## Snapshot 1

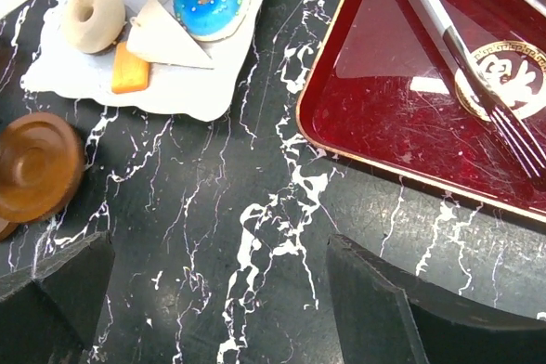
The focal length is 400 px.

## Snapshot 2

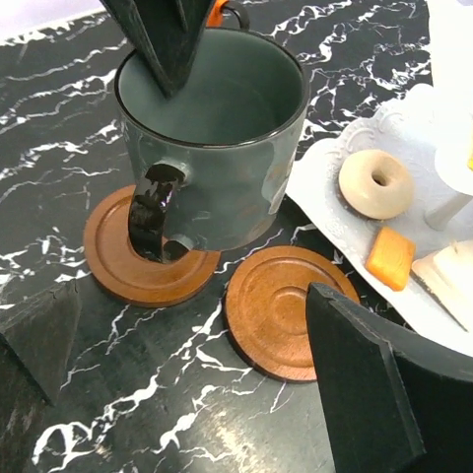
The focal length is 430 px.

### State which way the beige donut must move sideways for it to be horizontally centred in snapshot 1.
Right

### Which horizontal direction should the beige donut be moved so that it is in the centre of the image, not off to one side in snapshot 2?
Left

